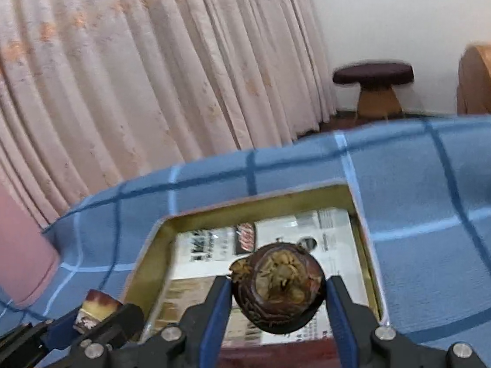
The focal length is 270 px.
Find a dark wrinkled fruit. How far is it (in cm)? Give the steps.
Location: (278, 284)
Edges: (241, 309), (320, 266)
Apparent size = sqrt((320 - 241)^2 + (309 - 266)^2) = 90 px
True size: about 4.0 cm
Distance = focal length * true size / apparent size = 270 * 4.0 / 90 = 12.0 cm
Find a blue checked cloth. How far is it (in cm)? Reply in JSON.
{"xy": [431, 186], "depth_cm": 23.6}
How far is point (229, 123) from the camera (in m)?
1.454
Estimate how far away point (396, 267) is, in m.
0.204
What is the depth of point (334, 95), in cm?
231.8
